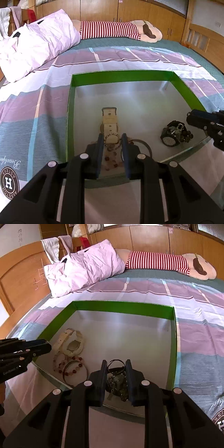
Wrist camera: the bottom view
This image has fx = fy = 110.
Is it the case that point (120, 381) lies farther from the camera than point (73, 308)?
(A) No
(B) Yes
Answer: (A)
From this vantage point, how far off is point (129, 346)?
(A) 0.228 meters
(B) 0.472 meters
Answer: (A)
What's the depth to point (169, 328)?
(A) 0.225 meters
(B) 0.135 meters
(C) 0.049 meters
(D) 0.081 meters
Answer: (A)
For this photo, is point (140, 262) or point (50, 284) closer to the camera?
(A) point (140, 262)
(B) point (50, 284)
Answer: (B)
Need depth of point (143, 391) from the camera.
(A) 0.070 meters
(B) 0.110 meters
Answer: (A)
If you measured straight from point (73, 308) to point (129, 346) with a ruler, what would you get?
(A) 0.068 meters
(B) 0.117 meters
(C) 0.342 meters
(D) 0.200 meters
Answer: (D)
